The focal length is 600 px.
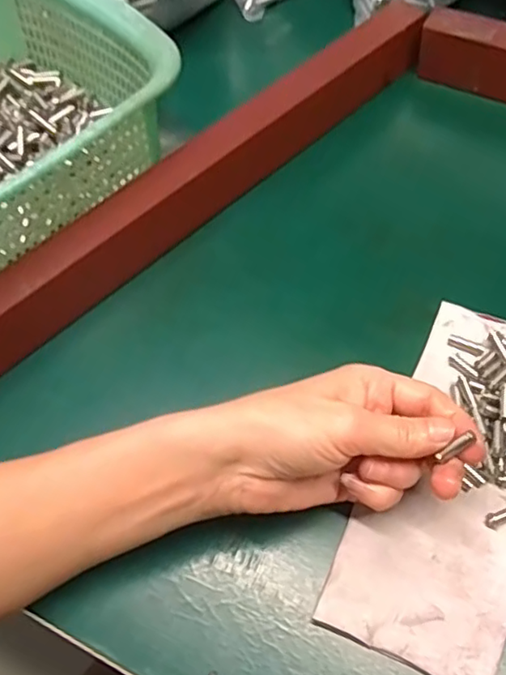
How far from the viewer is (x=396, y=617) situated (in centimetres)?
25.7

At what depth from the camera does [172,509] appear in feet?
0.86

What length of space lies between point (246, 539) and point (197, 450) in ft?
0.22

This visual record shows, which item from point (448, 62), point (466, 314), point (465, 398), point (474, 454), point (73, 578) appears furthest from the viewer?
point (448, 62)

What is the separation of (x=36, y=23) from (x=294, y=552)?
408 mm

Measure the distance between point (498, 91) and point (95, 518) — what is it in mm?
395

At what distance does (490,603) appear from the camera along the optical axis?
255mm

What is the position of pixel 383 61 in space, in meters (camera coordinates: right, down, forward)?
(0.094, -0.188, 0.451)

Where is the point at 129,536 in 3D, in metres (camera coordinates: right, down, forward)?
(-0.055, 0.091, 0.266)

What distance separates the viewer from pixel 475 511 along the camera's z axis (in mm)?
282

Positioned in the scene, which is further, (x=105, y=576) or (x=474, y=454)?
(x=105, y=576)

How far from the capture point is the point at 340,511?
29.0 centimetres

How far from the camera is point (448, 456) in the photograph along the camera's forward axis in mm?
254

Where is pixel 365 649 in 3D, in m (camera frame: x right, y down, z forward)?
(0.052, 0.145, 0.254)

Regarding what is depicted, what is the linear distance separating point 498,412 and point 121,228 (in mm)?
235

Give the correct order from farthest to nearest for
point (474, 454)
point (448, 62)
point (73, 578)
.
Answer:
1. point (448, 62)
2. point (73, 578)
3. point (474, 454)

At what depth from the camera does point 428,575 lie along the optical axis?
0.876ft

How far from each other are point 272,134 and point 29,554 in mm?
295

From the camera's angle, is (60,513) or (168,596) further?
(168,596)

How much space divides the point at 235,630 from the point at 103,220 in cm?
23.8

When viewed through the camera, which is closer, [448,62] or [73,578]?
[73,578]

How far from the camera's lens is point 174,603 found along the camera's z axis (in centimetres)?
27.8

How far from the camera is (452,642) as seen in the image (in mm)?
247
